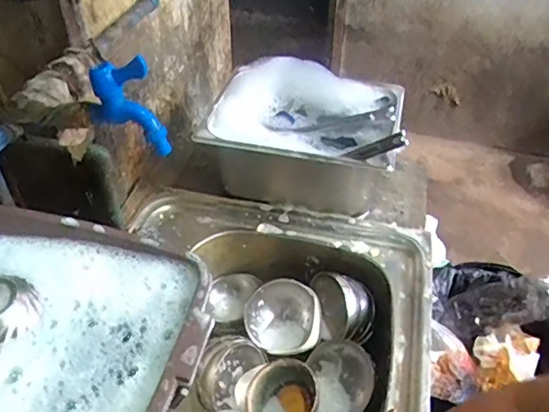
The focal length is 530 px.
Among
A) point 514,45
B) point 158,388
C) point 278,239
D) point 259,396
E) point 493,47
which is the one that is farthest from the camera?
point 514,45

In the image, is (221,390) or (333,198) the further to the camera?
(333,198)

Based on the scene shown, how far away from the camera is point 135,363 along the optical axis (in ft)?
1.661

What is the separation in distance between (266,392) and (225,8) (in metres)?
0.826

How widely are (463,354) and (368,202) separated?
14.98 inches

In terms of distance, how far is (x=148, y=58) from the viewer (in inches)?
35.33

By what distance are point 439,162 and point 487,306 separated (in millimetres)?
1057

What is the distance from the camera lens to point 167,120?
1.003 meters

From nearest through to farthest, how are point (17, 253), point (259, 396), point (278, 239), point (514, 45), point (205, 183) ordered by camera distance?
point (17, 253) → point (259, 396) → point (278, 239) → point (205, 183) → point (514, 45)

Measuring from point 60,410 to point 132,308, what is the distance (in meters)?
0.121

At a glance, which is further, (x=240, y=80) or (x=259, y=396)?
(x=240, y=80)

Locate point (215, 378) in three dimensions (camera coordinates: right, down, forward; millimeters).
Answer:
(-87, 253, 783)

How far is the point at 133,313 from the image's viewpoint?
553 mm

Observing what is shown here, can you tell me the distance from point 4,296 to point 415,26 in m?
1.857

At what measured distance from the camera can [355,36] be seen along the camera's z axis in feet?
6.453

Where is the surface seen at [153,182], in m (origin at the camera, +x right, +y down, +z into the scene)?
(-0.218, -0.043, 0.959)

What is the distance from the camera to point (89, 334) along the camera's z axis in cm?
53.3

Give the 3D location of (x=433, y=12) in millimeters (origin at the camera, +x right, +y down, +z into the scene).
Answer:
(586, -715, 1964)

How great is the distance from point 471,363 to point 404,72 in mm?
1354

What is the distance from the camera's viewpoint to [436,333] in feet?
3.384

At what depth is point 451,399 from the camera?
0.940m

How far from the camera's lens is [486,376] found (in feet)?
3.487

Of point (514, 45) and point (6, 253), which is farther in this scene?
point (514, 45)
